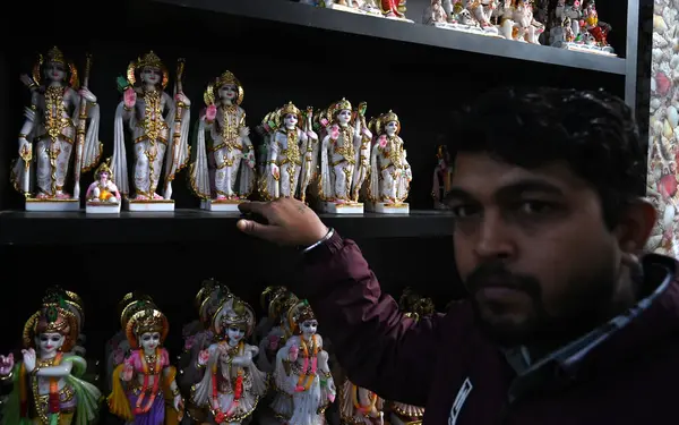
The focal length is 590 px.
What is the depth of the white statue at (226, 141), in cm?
132.3
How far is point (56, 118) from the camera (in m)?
1.175
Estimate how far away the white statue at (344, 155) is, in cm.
141.1
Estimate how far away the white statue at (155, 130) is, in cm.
125.0
